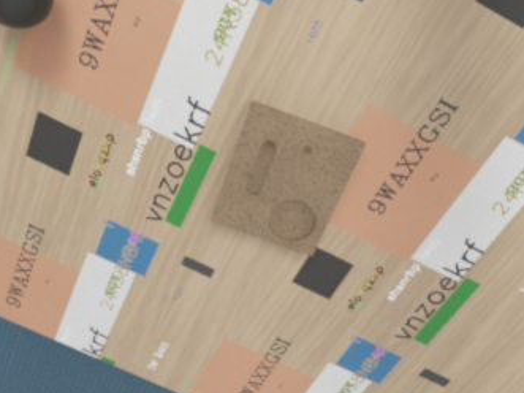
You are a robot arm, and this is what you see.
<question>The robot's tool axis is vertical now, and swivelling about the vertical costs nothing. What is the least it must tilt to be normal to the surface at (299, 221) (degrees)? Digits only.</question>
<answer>0</answer>
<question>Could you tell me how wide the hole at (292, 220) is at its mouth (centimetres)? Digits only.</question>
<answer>4</answer>
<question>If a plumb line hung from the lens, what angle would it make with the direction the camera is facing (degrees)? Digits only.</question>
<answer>22</answer>
